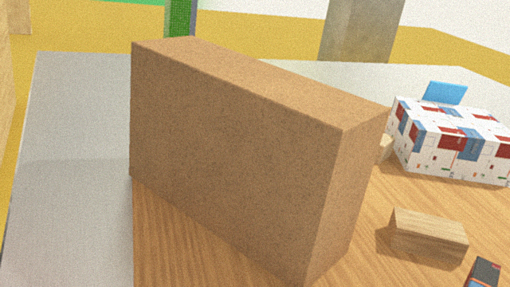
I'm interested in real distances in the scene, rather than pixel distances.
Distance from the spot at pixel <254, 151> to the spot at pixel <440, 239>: 0.156 meters
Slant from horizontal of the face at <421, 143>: 90 deg
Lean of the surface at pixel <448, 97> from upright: 17 deg
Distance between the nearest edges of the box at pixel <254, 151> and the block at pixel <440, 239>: 0.037 meters
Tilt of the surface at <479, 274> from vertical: 90 deg
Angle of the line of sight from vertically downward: 64 deg
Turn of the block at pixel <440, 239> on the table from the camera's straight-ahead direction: 81 deg
